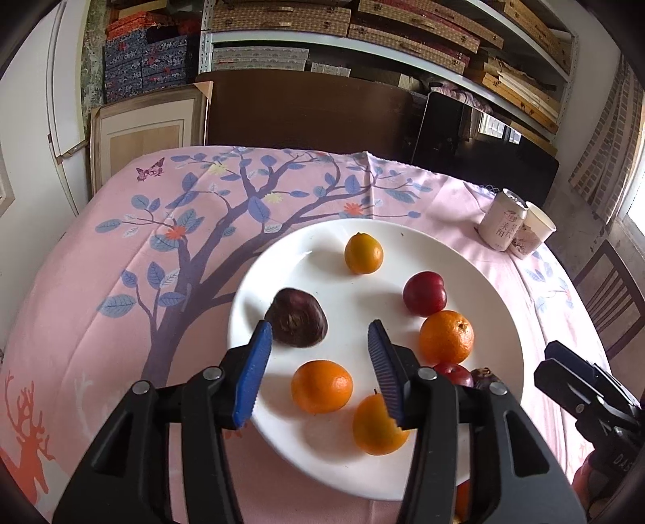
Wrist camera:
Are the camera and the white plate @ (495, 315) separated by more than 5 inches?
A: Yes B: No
A: Yes
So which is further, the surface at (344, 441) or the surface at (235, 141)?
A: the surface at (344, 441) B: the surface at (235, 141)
B: the surface at (235, 141)
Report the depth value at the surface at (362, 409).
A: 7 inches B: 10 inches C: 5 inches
C: 5 inches
